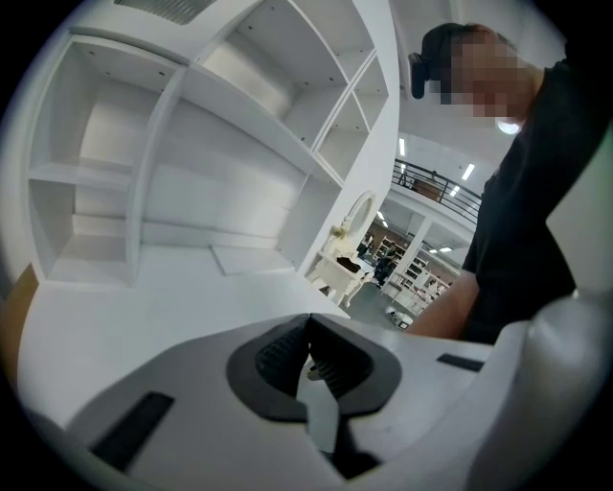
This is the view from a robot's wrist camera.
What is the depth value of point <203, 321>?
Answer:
287 mm
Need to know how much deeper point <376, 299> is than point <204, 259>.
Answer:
2617 mm
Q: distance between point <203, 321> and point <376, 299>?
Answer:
3590 mm
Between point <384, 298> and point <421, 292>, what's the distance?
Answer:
1172 mm
